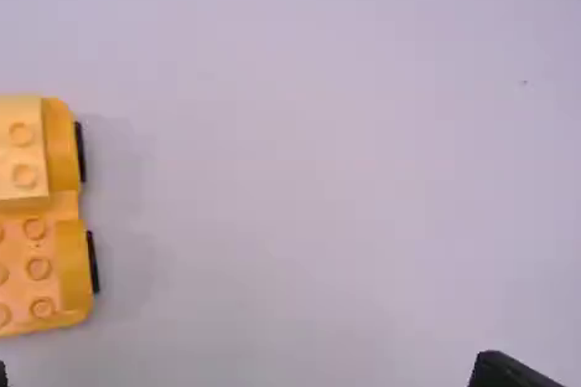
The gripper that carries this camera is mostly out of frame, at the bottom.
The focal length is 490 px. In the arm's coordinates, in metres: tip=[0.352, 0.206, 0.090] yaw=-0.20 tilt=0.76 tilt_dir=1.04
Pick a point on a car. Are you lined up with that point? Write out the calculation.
Car: pixel (9, 264)
Spot straight below the gripper: (159, 355)
Error right in the image: about -0.062 m
Error up in the image: about 0.035 m
Image right, in the arm's axes = (cos(yaw), sin(yaw)) = (cos(-0.20), sin(-0.20)) = (0.980, -0.199)
Image up, in the arm's axes = (-sin(yaw), cos(yaw)) = (0.199, 0.980)
Move = error right * image right + error up * image up = -0.062 * (0.980, -0.199) + 0.035 * (0.199, 0.980) = (-0.054, 0.047) m
Target = tip + move = (0.352, 0.206) + (-0.054, 0.047) = (0.298, 0.253) m
Distance to move = sqrt((-0.054)^2 + 0.047^2) = 0.072 m
Lined up (within 0.02 m)? 0.072 >= 0.02, so no
